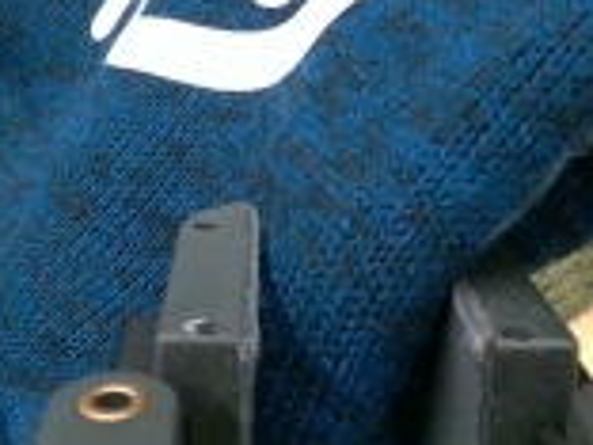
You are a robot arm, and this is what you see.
Judging by eye, the spot at (363, 24) is 9cm from the camera.
The estimated depth of the spot at (20, 374) from the camera is 13cm.
Along the camera's viewing axis, the spot at (62, 435) is 6cm out.
Between the spot at (203, 116) and the spot at (363, 24), the distance is 3cm.
Between the spot at (203, 5) and the spot at (454, 173), the distance is 7cm.
Ranking the spot at (454, 173) and the spot at (176, 55) by depth, the farther comes out as the spot at (176, 55).
The distance between the lens and the spot at (203, 5) is 13cm.
The distance from the camera to the spot at (203, 116) is 12cm.
